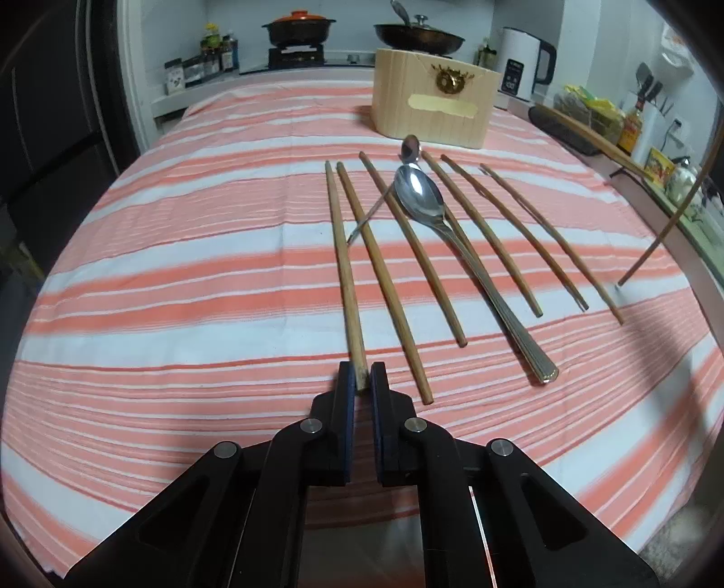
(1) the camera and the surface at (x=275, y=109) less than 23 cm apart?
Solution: No.
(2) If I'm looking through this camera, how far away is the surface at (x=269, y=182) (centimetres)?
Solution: It's 23.6 cm away.
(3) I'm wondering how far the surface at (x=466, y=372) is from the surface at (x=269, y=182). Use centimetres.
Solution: That's roughly 22.7 cm.
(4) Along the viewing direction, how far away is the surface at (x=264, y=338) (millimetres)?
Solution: Close to 139 mm.
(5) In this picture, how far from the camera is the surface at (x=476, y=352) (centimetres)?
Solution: About 14.0 cm.
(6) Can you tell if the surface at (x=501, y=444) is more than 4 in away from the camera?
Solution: No.
